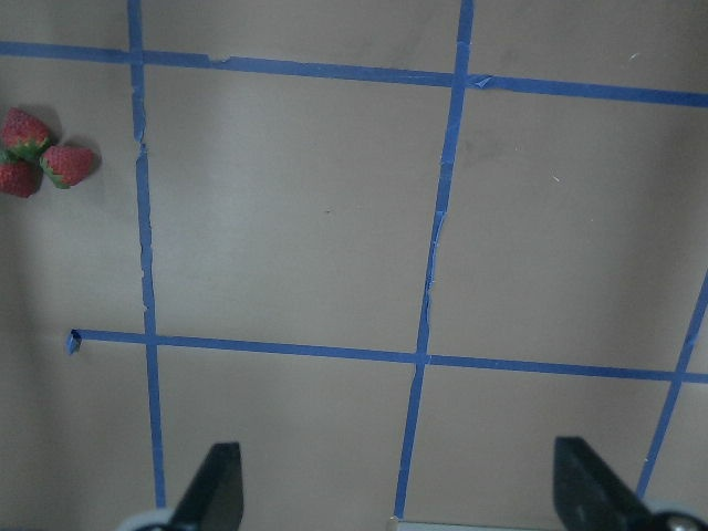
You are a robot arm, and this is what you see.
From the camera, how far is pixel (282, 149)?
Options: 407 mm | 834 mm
407 mm
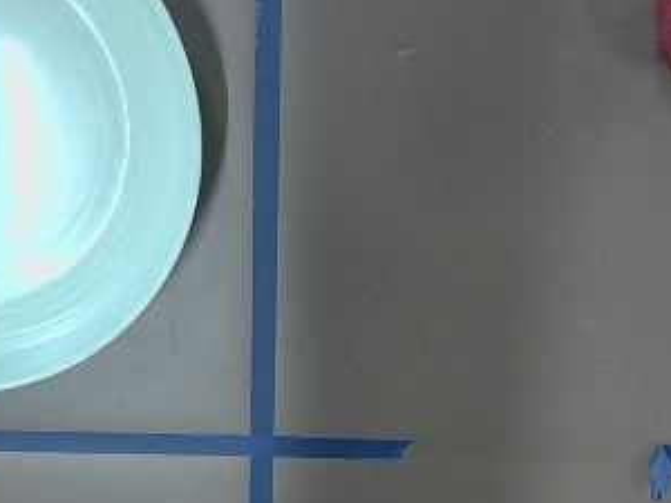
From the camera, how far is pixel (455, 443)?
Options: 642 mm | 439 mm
439 mm
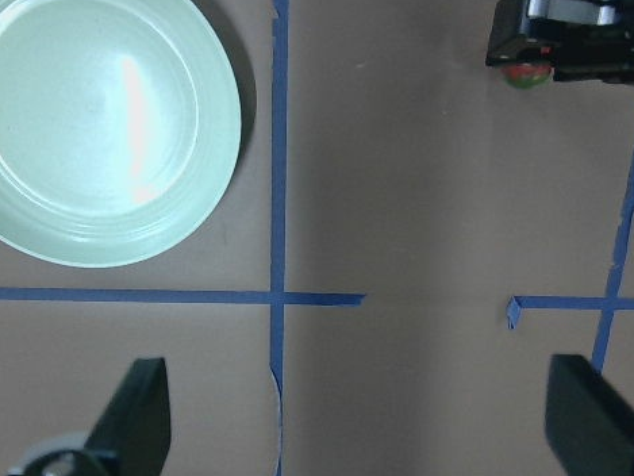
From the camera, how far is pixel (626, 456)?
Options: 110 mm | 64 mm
110 mm
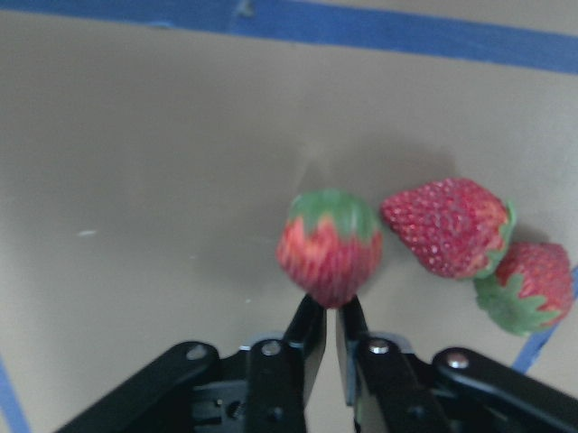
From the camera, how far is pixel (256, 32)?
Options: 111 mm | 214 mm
111 mm
